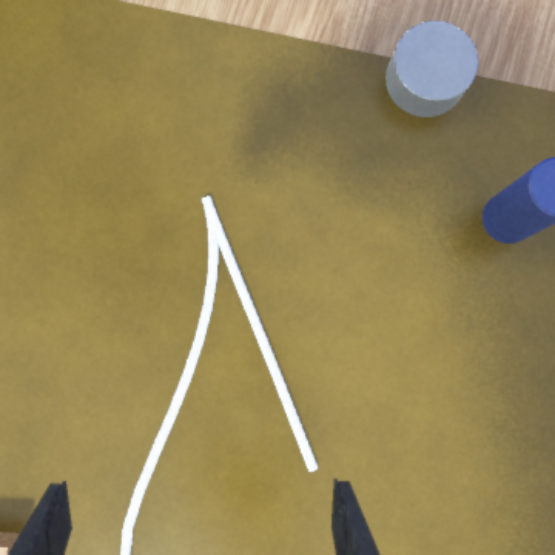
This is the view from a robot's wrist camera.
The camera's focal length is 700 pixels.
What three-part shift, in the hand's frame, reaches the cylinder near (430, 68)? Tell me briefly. Estimate: 4.7in right, 2.9in up and 10.6in forward.
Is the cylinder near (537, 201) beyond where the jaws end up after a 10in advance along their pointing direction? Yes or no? no
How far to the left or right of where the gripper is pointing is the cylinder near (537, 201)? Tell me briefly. Estimate: 6.1in right.
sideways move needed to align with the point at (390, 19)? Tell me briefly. Roughly 4.1in right for the point at (390, 19).
